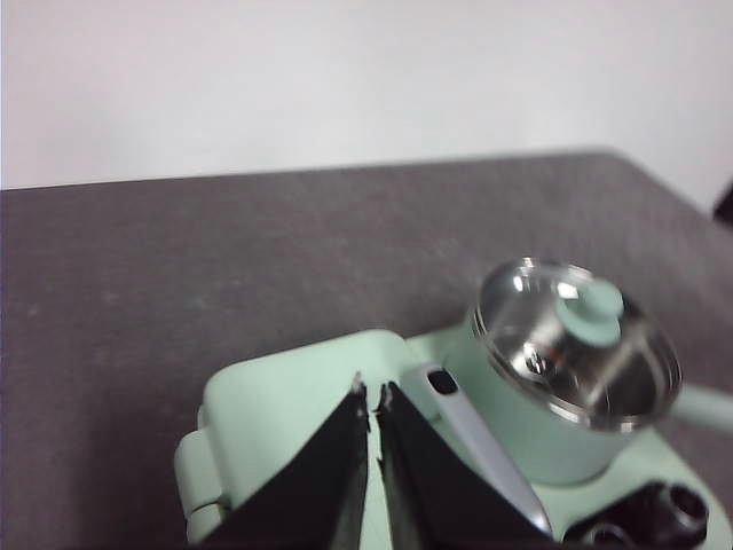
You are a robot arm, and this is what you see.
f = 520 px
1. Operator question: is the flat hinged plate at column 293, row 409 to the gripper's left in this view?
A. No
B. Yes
B
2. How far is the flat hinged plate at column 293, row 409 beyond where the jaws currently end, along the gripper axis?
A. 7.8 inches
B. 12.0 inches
A
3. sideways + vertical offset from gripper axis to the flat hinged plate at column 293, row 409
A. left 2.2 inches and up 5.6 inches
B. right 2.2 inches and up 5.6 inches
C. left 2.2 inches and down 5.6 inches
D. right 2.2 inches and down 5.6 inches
C
